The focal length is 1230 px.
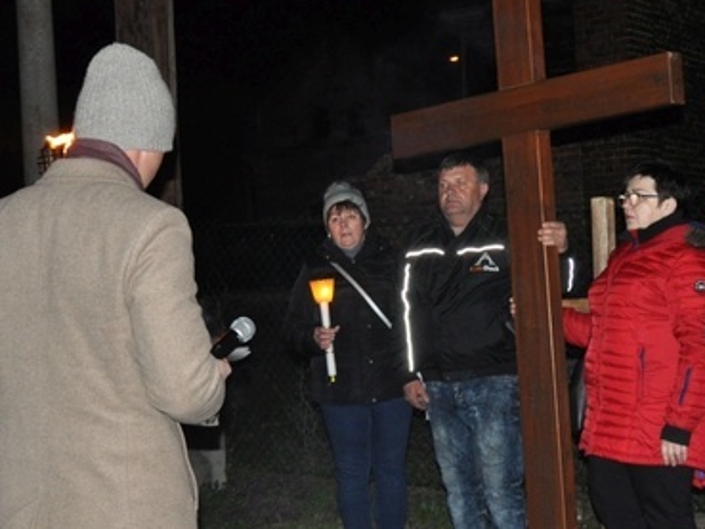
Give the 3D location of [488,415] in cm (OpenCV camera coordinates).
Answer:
(63, 70, 570)

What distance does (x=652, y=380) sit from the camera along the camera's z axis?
4.81 metres

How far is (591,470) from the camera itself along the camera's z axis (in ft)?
16.9

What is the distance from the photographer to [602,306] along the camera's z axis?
5.02 m

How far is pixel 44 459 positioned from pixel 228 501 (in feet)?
18.3

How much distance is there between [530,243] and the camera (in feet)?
16.6

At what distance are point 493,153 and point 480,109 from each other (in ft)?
20.3

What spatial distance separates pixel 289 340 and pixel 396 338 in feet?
1.93

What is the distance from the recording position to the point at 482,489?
5.92 metres

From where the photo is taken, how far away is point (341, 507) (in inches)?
247

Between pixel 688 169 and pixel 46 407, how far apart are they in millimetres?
8930

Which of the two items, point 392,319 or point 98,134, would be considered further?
point 392,319

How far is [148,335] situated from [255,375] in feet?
34.5

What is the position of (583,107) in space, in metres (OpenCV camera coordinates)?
(0.90, -0.61, 4.75)

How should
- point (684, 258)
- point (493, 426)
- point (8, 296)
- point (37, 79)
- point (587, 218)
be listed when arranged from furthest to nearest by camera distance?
point (587, 218)
point (37, 79)
point (493, 426)
point (684, 258)
point (8, 296)

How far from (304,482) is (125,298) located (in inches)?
231

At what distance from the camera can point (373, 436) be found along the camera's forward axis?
629cm

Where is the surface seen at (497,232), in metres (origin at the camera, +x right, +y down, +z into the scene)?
(0.69, -0.15, 5.77)

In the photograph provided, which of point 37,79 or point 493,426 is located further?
point 37,79

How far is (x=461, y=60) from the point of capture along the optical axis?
2463 cm

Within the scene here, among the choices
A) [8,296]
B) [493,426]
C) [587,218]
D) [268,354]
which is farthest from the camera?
[268,354]

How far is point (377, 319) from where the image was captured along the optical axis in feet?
20.2
